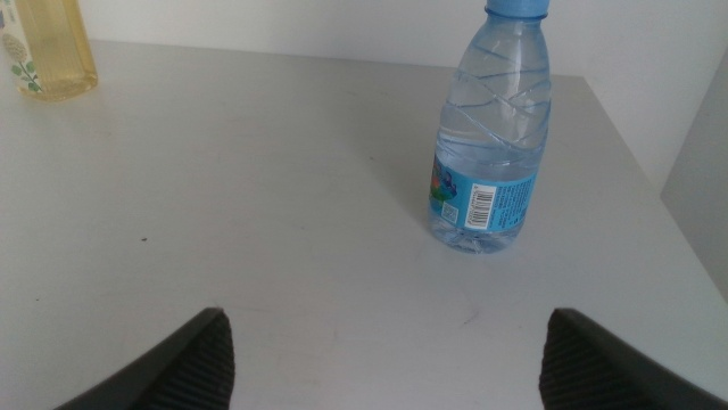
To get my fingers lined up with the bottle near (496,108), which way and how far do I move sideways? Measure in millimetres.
Right by 65 mm
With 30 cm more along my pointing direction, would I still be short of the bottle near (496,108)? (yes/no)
No
